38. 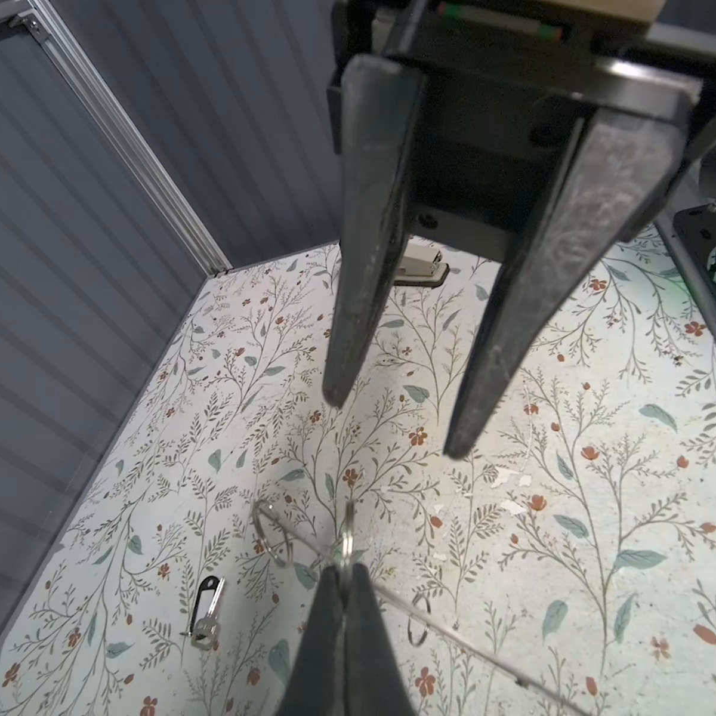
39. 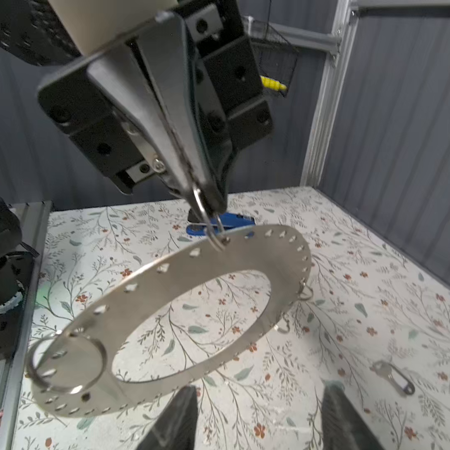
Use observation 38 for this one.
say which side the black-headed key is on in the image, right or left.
left
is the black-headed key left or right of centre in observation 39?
right
